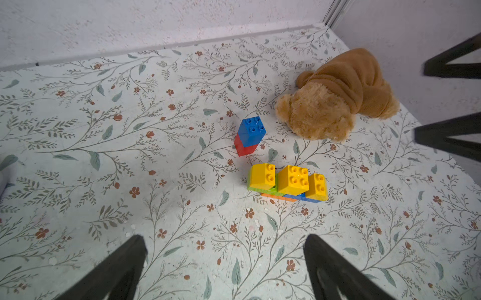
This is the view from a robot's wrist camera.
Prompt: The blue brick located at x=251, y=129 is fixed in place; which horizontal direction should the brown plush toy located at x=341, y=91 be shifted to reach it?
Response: left

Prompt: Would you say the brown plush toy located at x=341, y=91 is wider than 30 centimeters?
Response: Nope.

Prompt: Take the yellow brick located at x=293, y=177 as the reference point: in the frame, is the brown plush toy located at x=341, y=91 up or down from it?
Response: up

